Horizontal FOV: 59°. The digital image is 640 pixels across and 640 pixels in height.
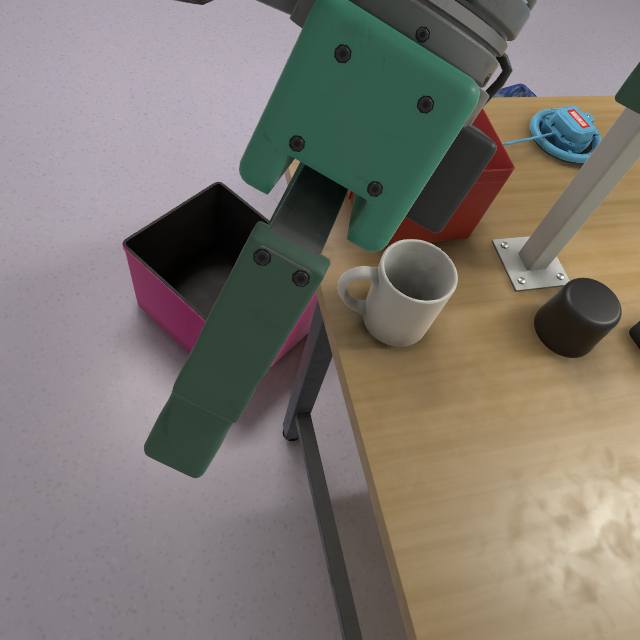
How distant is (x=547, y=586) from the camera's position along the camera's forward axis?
516 mm

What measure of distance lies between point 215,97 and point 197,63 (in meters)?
0.187

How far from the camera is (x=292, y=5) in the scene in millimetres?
187

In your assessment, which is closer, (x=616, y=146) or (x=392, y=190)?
(x=392, y=190)

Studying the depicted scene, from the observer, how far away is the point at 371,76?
0.140 m

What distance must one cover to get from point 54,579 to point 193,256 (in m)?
0.814

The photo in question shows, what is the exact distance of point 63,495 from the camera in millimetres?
1189

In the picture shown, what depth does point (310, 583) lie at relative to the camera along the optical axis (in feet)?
3.858

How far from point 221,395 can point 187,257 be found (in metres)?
1.369

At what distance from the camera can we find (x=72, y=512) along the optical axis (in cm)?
117.5

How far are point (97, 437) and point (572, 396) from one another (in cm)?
102.3

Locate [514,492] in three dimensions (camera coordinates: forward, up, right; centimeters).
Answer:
(55.8, -17.1, 19.3)

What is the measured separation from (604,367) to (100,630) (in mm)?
1016

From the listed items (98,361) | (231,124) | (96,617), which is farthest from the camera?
(231,124)

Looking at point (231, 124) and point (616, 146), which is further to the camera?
point (231, 124)

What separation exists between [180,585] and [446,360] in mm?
826

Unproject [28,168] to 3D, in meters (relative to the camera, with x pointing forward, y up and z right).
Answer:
(1.626, 0.438, -0.844)

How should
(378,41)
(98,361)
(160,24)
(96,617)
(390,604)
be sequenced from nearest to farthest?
(378,41)
(96,617)
(390,604)
(98,361)
(160,24)

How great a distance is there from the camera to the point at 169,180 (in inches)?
66.41

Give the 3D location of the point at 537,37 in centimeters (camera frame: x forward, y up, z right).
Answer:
(243.6, 122.4, 94.3)

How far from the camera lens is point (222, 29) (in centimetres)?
211.3

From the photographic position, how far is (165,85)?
1.902 m

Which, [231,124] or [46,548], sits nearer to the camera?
[46,548]
